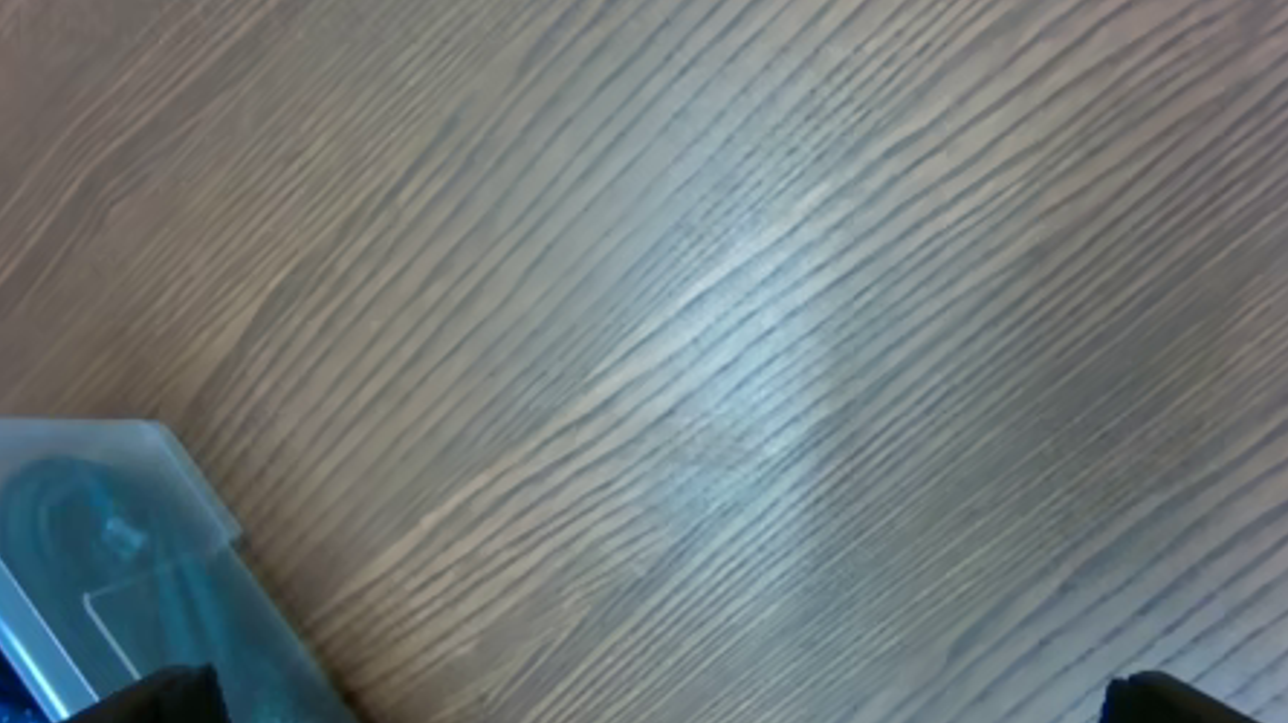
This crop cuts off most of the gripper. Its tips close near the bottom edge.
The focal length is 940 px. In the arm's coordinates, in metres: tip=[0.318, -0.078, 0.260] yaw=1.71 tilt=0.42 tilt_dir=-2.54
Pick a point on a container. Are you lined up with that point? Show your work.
Container: at (73, 522)
Where the gripper would land: (801, 427)
Error right in the image ≈ -0.261 m
Error up in the image ≈ -0.035 m
Image right, in the arm's axes = (cos(yaw), sin(yaw)) = (cos(1.71), sin(1.71)) = (-0.139, 0.990)
Image up, in the arm's axes = (-sin(yaw), cos(yaw)) = (-0.990, -0.139)
Move = error right · image right + error up · image up = -0.261 · (-0.139, 0.990) + (-0.035) · (-0.990, -0.139) = (0.071, -0.254) m
New position = tip + move = (0.318, -0.078) + (0.071, -0.254) = (0.389, -0.332) m
Length of the move = √(0.071² + (-0.254)²) = 0.264 m
Lined up (within 0.02 m)? 0.264 ≥ 0.02, so no
